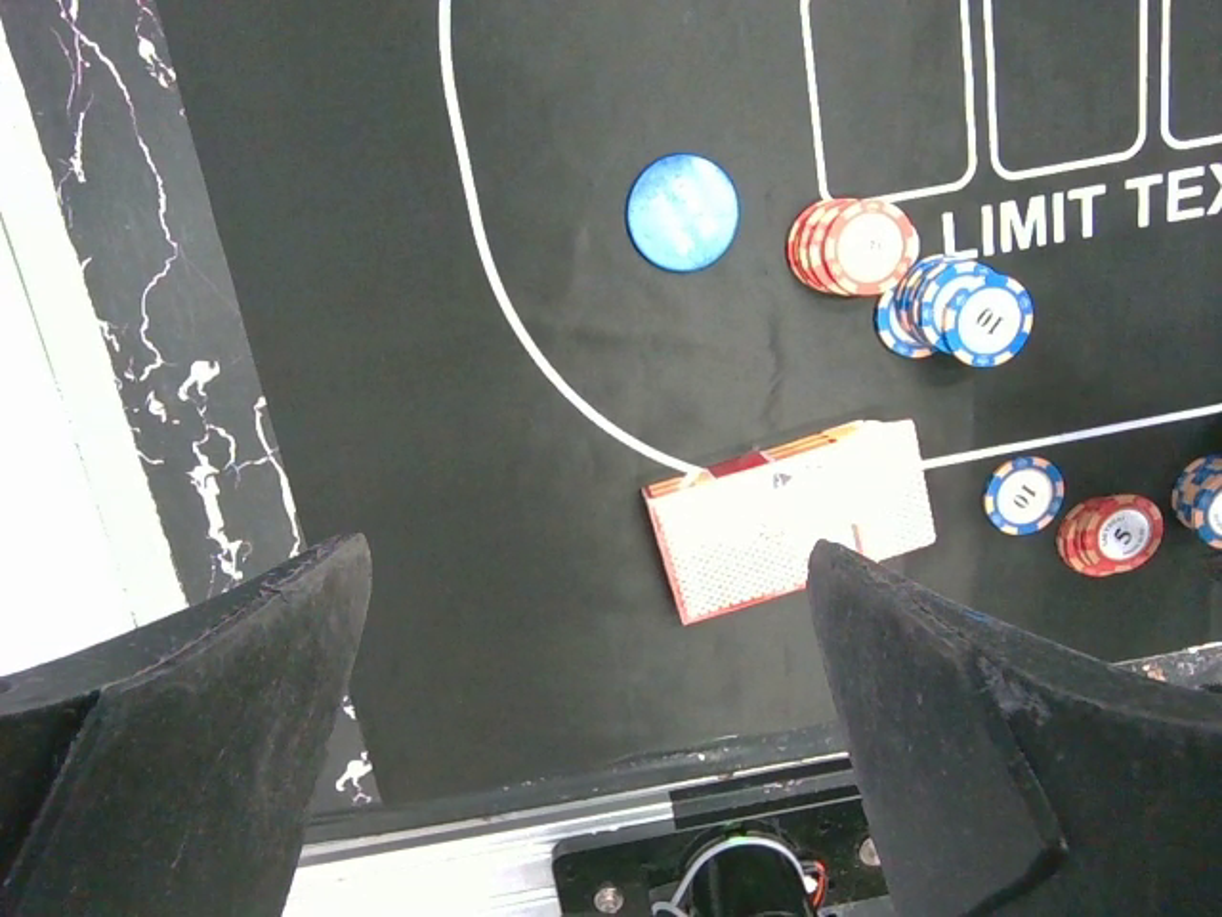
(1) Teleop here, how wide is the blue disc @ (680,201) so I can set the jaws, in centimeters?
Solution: Just about 4.8 cm.
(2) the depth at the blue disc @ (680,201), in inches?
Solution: Close to 12.7 in.
